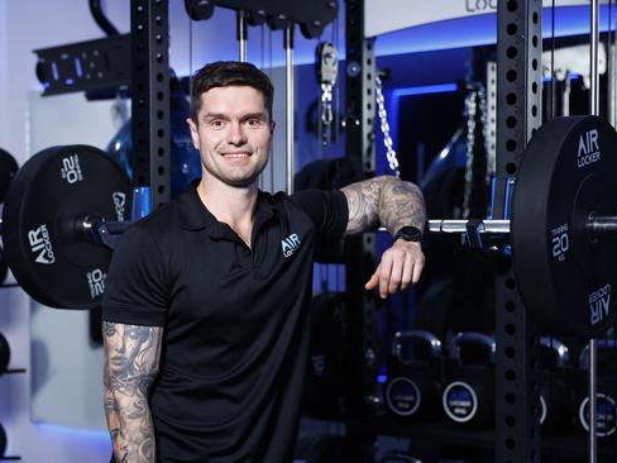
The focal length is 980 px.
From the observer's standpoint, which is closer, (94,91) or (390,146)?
(390,146)

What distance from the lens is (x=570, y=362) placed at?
3.19 metres

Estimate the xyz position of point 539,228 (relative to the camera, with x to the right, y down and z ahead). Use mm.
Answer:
(365, -5, 1534)

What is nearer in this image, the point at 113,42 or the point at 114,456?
the point at 114,456

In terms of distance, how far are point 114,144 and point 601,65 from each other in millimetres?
2141

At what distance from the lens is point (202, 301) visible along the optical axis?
1838mm

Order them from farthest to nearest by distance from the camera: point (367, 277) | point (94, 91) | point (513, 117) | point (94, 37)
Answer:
point (94, 37), point (94, 91), point (367, 277), point (513, 117)

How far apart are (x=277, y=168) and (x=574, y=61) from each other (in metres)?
1.43

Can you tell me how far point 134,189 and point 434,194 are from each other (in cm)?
167

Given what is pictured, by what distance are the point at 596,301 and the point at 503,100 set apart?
1.39 ft

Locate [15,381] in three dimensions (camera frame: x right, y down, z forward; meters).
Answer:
(-1.58, 0.81, 5.33)

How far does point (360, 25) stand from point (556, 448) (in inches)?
59.9

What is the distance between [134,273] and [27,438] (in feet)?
12.6

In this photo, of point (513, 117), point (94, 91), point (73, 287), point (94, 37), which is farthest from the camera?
point (94, 37)

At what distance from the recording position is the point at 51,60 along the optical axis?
3.94 meters

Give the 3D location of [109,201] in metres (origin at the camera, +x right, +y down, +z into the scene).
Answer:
(-0.53, -0.08, 2.63)

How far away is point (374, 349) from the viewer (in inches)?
133

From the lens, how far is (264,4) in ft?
9.16

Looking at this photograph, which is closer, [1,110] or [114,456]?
[114,456]

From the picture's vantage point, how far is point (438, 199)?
3799mm

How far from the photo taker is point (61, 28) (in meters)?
5.13

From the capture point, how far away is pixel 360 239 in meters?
3.28

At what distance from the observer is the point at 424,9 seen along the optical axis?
11.6ft
